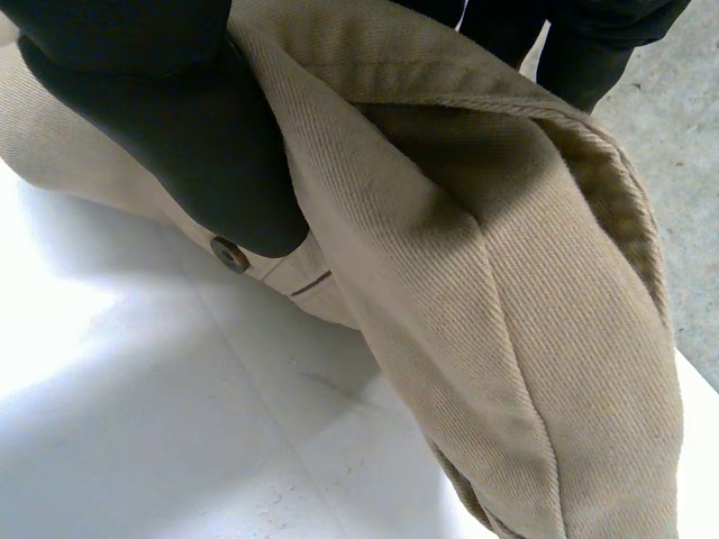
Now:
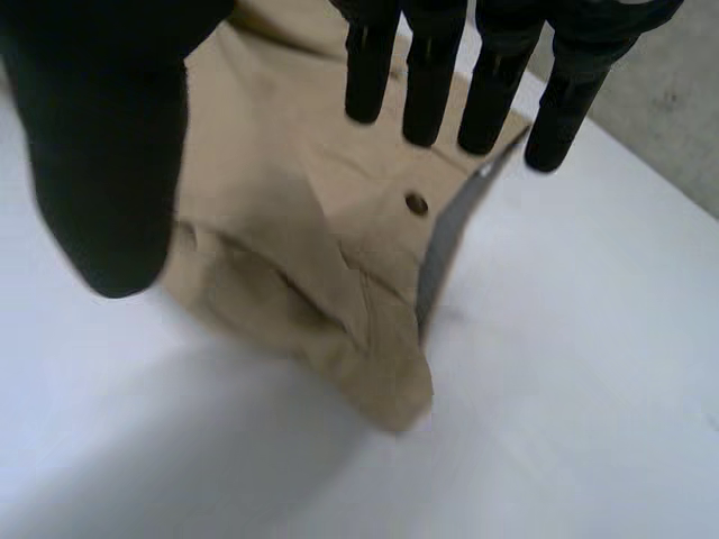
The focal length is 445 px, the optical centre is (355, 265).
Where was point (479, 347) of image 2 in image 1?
[380, 448]
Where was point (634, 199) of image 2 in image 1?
hidden
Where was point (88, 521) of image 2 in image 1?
out of view
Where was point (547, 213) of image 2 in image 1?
hidden
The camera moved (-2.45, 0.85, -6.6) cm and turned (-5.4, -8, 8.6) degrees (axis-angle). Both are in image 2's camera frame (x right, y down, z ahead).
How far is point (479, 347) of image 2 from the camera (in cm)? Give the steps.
Same point in image 1: (380, 448)
Lens distortion: small
Without the rotation = (380, 448) rotated by (5.4, 8, -8.6) degrees = (465, 394)
Parallax in y = 394 − 347 = 47 px
Pixels from centre = 394 − 265 = 129 px
Depth = (focal length × move down − pixels from centre × move ahead) / parallax = (445 × 0.85 − 129 × (-6.6)) / 47 = (378.25 − (-851.4)) / 47 = 1229.65 / 47 = 26.2 cm
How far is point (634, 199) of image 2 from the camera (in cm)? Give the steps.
Same point in image 1: hidden, so can't triangulate
Depth ≈ 49.7 cm
